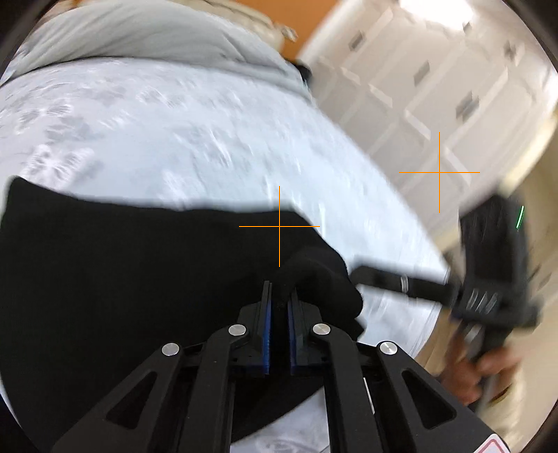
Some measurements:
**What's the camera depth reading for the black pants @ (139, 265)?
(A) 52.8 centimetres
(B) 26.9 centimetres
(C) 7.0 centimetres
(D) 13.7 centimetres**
(D)

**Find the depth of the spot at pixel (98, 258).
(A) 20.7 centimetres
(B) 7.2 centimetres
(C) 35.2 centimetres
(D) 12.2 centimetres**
(D)

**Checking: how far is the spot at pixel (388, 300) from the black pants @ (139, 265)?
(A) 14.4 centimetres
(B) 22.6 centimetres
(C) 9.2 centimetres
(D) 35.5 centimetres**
(D)

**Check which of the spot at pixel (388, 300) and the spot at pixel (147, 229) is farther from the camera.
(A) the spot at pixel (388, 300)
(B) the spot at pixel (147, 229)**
(A)

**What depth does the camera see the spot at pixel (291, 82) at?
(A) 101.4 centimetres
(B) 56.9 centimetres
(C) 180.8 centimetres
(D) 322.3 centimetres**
(A)

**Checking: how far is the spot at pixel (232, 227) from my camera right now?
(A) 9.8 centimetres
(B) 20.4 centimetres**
(B)

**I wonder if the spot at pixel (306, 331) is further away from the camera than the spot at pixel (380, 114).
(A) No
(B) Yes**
(A)

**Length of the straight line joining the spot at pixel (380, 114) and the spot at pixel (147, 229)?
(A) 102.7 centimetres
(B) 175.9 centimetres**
(B)

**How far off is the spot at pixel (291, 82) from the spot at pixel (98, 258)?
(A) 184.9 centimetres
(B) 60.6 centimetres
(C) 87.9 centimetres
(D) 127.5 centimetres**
(D)

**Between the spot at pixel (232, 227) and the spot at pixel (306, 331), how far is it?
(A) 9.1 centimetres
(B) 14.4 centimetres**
(B)

